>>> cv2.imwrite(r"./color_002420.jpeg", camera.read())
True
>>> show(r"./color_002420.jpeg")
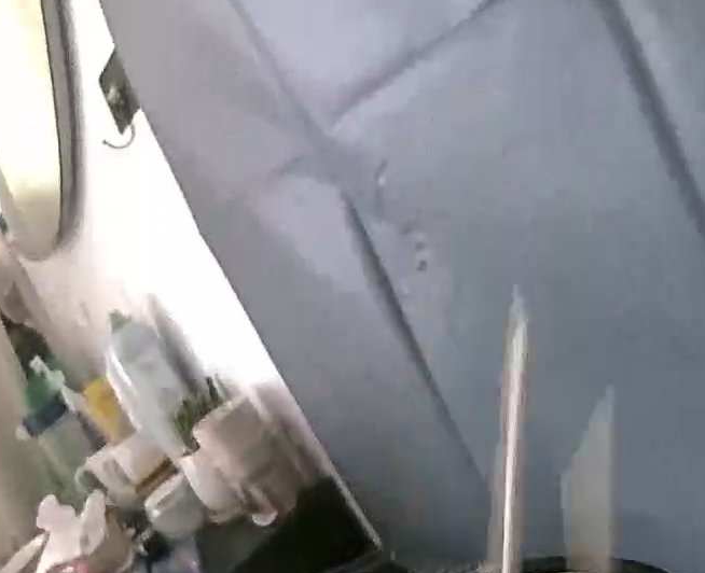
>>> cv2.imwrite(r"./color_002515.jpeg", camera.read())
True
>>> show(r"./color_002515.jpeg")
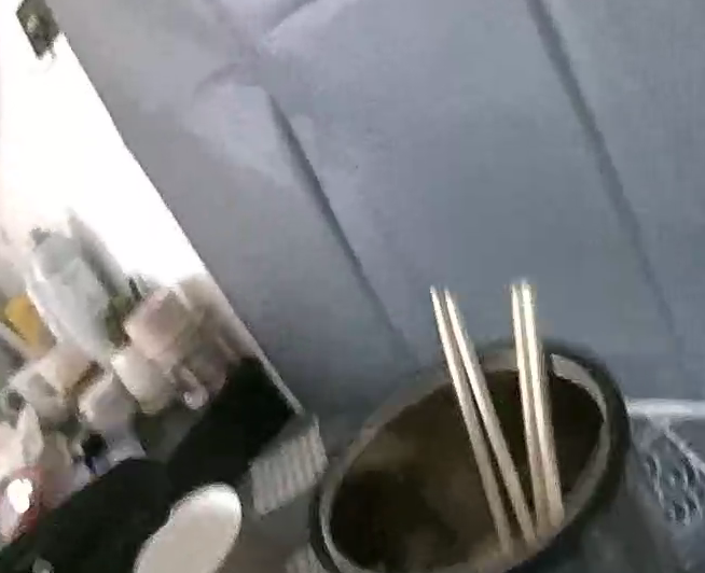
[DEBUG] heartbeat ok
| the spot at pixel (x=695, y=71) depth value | 258 millimeters. |
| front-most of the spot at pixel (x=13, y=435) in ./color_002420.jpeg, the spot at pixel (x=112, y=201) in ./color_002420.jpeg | The spot at pixel (x=112, y=201) in ./color_002420.jpeg. |
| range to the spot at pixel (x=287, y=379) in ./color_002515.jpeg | 628 millimeters. |
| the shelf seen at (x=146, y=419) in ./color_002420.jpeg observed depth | 688 millimeters. |
